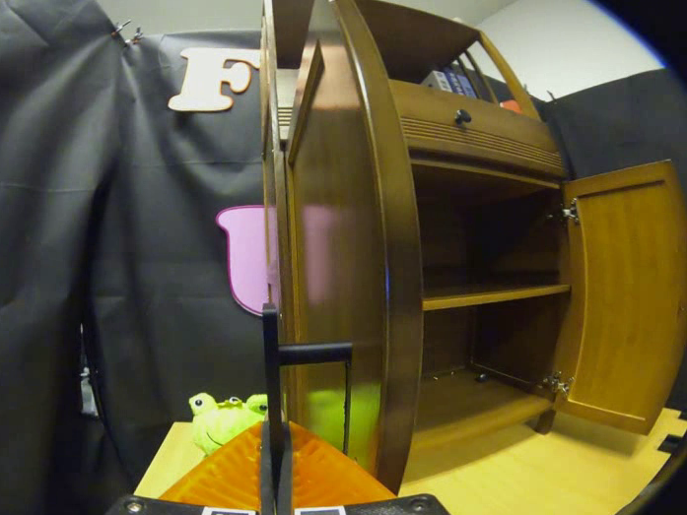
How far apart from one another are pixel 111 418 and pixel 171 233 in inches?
20.22

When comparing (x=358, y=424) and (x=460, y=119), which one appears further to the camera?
(x=460, y=119)

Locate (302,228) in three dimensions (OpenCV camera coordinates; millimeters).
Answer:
(-41, -33, 312)

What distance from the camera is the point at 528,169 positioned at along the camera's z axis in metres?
0.457

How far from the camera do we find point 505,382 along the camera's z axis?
0.682m

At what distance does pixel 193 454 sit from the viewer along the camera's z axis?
0.482 meters

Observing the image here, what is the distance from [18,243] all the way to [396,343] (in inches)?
19.74

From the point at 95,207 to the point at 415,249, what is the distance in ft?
1.990

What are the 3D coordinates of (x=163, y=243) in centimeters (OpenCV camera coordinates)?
(-41.4, -4.3, 64.4)

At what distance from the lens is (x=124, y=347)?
0.518 m

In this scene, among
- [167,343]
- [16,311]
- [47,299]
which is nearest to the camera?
[16,311]

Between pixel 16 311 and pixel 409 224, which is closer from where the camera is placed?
pixel 409 224

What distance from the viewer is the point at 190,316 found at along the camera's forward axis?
2.170 ft

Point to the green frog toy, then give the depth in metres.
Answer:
(223, 418), 0.377 metres

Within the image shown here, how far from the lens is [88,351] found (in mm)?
448

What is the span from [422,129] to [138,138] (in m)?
0.674

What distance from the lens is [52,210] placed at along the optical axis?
34.2cm

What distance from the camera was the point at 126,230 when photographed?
0.583 metres
